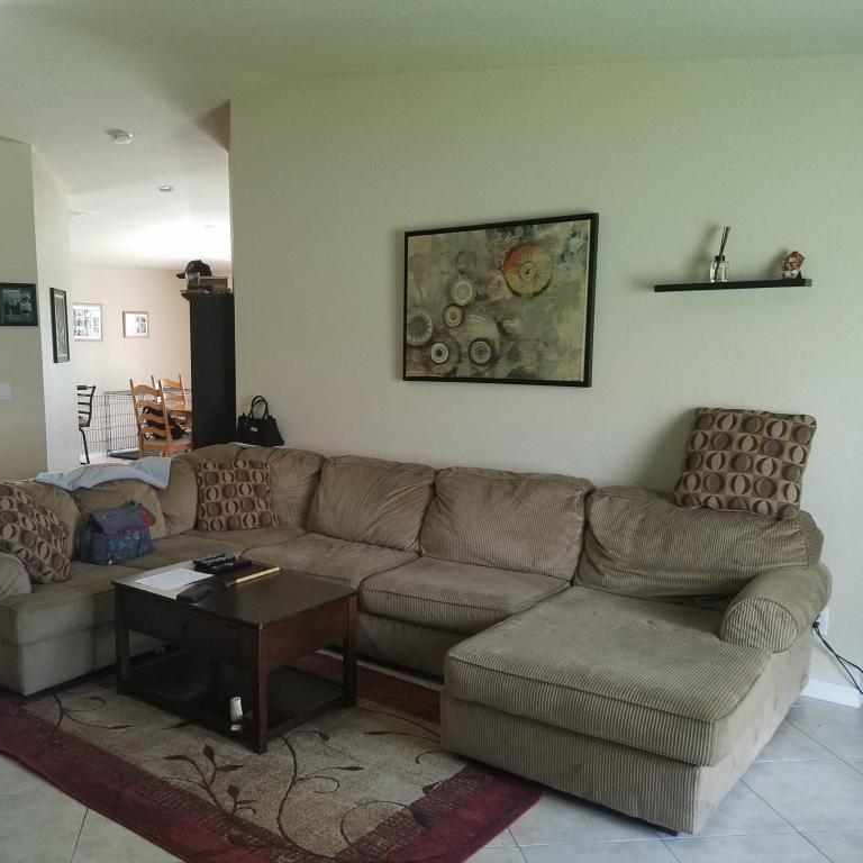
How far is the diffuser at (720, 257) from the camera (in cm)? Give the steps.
Endpoints: (723, 226), (718, 282)
Physical size ~ 24.4 cm
Apparent size = sqrt((723 - 718)**2 + (282 - 226)**2) = 56 px
Focal length ~ 860 px
Distance = focal length * physical size / apparent size = 860 * 24.4 / 56 = 374.7 cm
